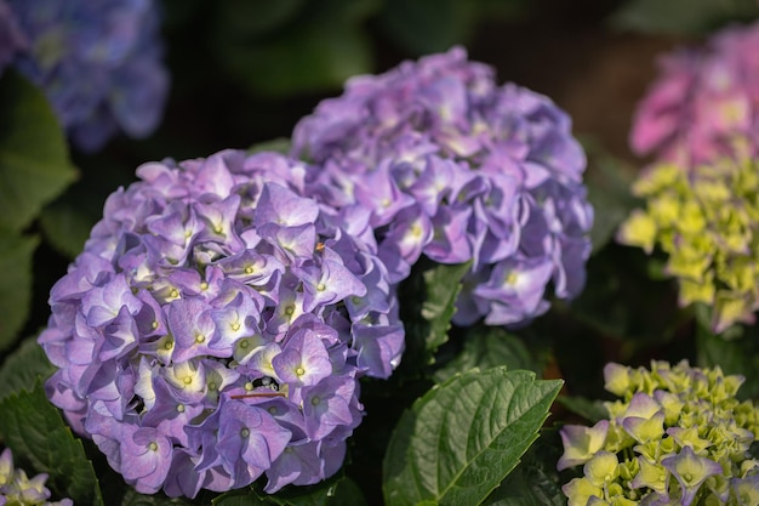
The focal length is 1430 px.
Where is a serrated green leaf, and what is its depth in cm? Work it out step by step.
Position in the image: (488, 352)
Edge pixels: (435, 371), (525, 346)
Apparent size = √((525 − 435)² + (371 − 346)²) = 93 px
True size ≈ 4.7 cm
Distance = focal length × true size / apparent size = 1430 × 4.7 / 93 = 72.3 cm
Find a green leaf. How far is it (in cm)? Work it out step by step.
Position in the image: (428, 310)
Edge pixels: (411, 375), (439, 263)
Apparent size = √((439 − 411)² + (375 − 263)²) = 115 px
True size ≈ 5.6 cm
Distance = focal length × true size / apparent size = 1430 × 5.6 / 115 = 69.6 cm
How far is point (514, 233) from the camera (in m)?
0.696
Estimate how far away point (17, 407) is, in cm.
66.9
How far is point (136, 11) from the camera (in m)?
0.883
